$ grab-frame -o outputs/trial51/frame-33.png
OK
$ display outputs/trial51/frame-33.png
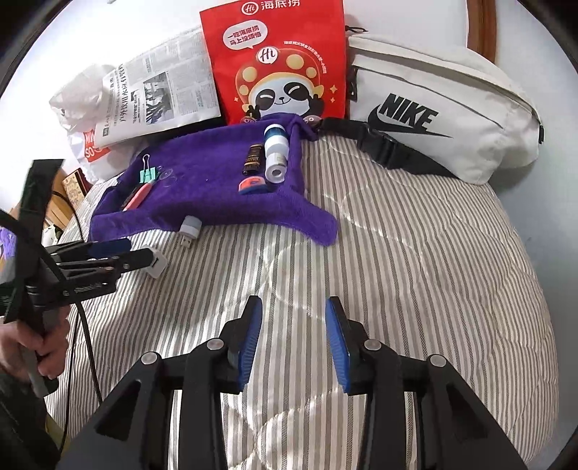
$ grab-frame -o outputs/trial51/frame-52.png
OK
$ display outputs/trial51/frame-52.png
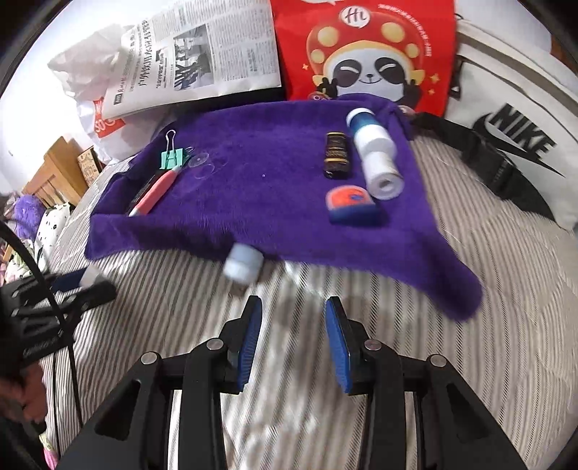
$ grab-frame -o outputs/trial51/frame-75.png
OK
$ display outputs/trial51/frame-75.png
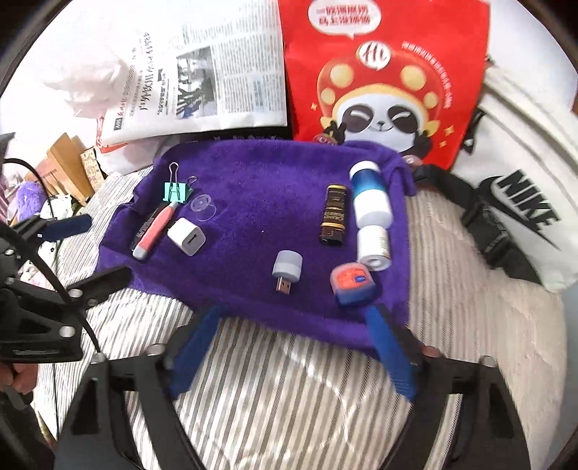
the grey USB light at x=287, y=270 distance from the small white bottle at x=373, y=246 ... 7.4 centimeters
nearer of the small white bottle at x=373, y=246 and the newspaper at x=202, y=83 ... the small white bottle
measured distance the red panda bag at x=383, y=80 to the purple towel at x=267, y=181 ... 18.6 centimeters
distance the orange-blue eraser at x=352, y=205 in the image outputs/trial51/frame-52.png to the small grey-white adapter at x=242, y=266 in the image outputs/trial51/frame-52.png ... 8.4 centimeters
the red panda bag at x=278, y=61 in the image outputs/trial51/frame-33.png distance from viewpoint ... 26.9 centimeters
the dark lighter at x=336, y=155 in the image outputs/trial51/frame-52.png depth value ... 20.0 centimeters
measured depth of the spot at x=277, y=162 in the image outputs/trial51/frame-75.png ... 27.1 centimeters
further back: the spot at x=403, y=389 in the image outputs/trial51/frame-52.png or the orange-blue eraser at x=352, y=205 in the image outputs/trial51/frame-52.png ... the orange-blue eraser at x=352, y=205 in the image outputs/trial51/frame-52.png
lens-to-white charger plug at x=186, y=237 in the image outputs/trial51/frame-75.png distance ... 20.1 centimeters
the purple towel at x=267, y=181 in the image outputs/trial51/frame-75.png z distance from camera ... 26.8 centimeters
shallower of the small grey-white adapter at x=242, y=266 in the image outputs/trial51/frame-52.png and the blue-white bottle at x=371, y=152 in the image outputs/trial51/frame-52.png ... the small grey-white adapter
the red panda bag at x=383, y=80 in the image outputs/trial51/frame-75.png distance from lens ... 17.8 centimeters
